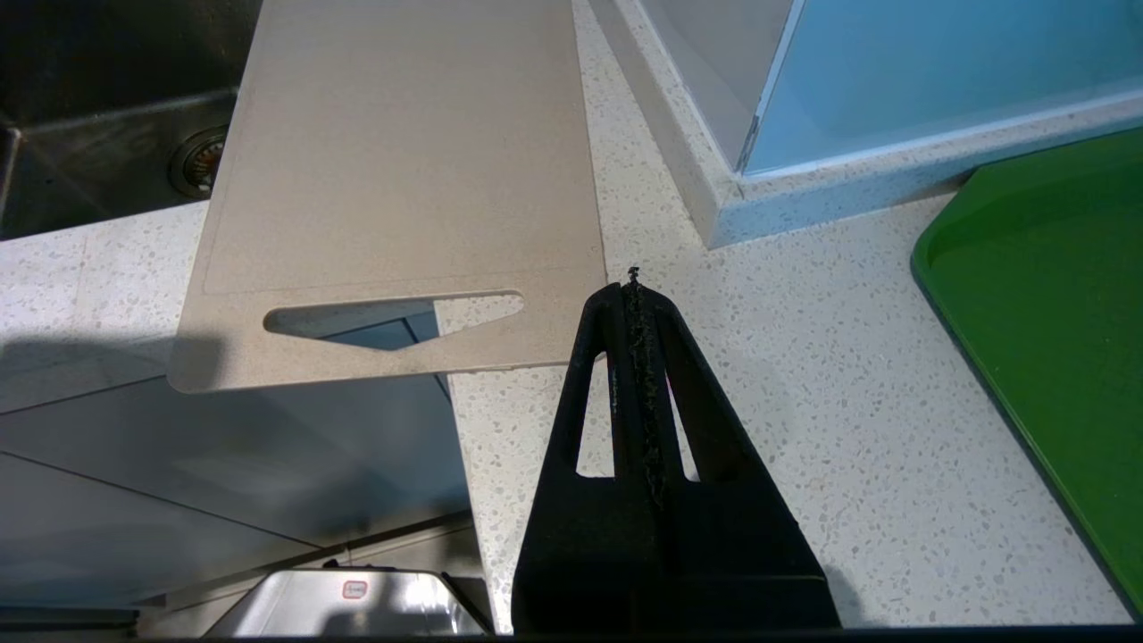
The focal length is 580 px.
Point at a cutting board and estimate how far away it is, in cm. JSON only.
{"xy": [403, 169], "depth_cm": 37.7}
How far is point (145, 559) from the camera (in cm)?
71.8
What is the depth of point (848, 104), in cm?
28.6
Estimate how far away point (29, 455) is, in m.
0.404
